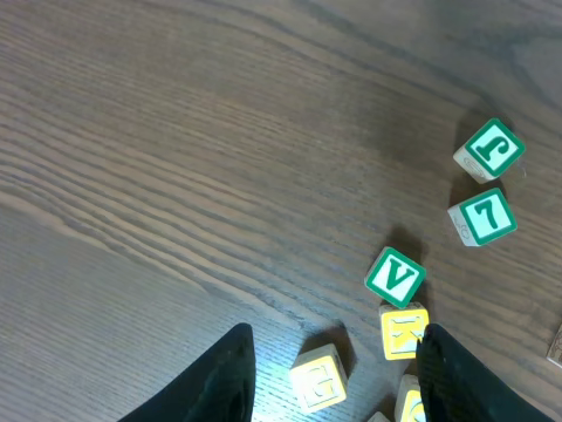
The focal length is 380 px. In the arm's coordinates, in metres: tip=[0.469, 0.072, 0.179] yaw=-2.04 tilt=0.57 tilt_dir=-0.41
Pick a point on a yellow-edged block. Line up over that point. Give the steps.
Yellow-edged block: pixel (404, 322)
Spot straight below the gripper: (341, 286)
Error right in the picture ~ 0.041 m
Error up in the picture ~ -0.021 m
Picture right, in the arm's axes = (cos(yaw), sin(yaw)) = (cos(-2.04), sin(-2.04)) = (-0.452, -0.892)
Picture up, in the arm's axes = (-sin(yaw), cos(yaw)) = (0.892, -0.452)
Move = error right * picture right + error up * picture up = 0.041 * (-0.452, -0.892) + (-0.021) * (0.892, -0.452) = (-0.037, -0.027) m
Goal = tip + move = (0.469, 0.072) + (-0.037, -0.027) = (0.432, 0.045) m
Distance to move = sqrt((-0.037)**2 + (-0.027)**2) = 0.046 m
Lined up before the move (within 0.02 m)? 0.046 >= 0.02, so no
